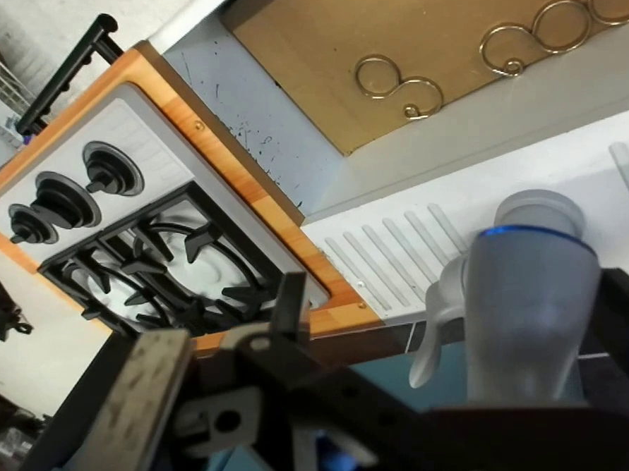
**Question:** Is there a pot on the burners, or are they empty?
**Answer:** They are empty

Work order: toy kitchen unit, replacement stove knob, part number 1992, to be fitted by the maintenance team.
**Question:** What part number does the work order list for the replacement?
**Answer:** Part number 1992

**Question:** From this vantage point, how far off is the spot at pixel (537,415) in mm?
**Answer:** 91 millimetres

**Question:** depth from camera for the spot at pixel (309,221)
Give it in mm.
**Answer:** 386 millimetres

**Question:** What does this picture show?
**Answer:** A tilted view of a small kitchen set with a two-burner stove in a wooden surround, a white ridged surface, a grey faucet, and dark gripper parts in the foreground.

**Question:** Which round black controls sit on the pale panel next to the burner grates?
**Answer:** Knobs

